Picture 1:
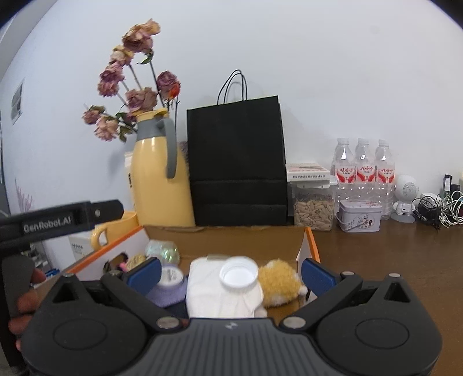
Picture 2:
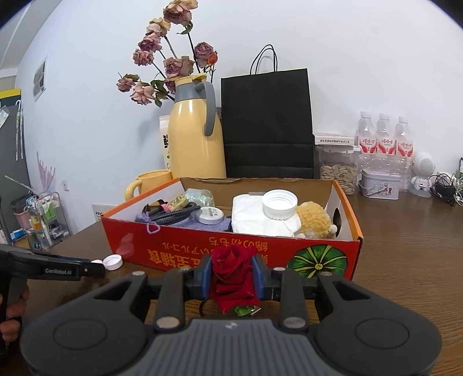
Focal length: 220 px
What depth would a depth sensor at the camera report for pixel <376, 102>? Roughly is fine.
It's 48 centimetres away.

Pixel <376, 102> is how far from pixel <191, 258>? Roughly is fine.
Estimated: 66 centimetres.

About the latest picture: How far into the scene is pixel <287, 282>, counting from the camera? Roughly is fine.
The depth is 8 centimetres.

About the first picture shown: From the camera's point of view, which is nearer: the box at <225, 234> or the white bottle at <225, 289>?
The white bottle, it seems.

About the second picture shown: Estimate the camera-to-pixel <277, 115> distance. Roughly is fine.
Approximately 52 centimetres.

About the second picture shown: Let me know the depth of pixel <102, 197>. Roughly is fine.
Somewhere near 109 centimetres.

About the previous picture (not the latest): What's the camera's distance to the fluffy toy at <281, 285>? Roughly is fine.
Estimated at 24 centimetres.

